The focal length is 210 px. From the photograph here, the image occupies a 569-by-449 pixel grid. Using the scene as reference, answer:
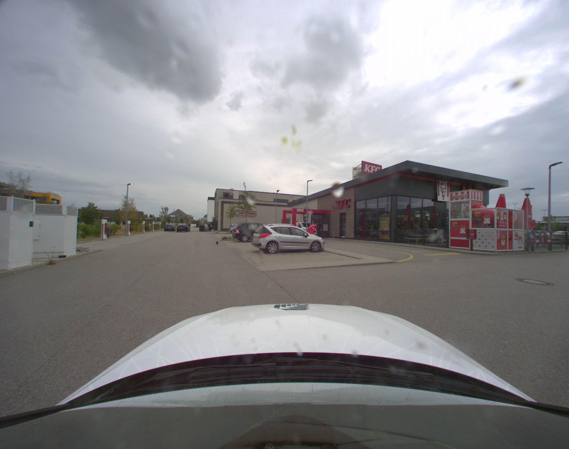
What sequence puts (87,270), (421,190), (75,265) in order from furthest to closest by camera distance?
(421,190) → (75,265) → (87,270)

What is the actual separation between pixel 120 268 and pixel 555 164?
25651 mm

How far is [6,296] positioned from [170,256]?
5.33 meters

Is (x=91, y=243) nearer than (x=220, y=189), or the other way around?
(x=91, y=243)

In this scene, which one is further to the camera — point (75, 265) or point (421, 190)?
point (421, 190)

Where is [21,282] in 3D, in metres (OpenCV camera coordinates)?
(-7.04, 1.53, 5.61)

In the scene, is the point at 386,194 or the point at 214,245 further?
the point at 386,194

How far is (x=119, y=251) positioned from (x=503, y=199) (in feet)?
89.7

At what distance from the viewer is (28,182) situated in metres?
37.5

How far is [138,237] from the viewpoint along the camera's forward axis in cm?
2488

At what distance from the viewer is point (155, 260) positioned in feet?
28.7

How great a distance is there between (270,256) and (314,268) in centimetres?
307

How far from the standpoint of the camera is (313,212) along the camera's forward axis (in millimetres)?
25899

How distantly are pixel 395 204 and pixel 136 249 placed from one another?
1934 centimetres

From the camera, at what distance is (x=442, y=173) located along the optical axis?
713 inches

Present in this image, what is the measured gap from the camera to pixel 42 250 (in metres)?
8.90

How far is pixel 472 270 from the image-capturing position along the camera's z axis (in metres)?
7.47

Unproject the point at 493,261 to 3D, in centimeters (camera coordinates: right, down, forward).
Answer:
(912, 169, 948)

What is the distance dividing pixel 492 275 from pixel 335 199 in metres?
19.7

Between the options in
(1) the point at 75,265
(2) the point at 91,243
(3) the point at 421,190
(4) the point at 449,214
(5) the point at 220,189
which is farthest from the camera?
(5) the point at 220,189

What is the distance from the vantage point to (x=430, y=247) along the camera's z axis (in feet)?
46.4

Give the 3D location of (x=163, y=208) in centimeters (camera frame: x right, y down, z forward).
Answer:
(-2972, -350, 5056)

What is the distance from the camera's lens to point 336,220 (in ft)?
84.5
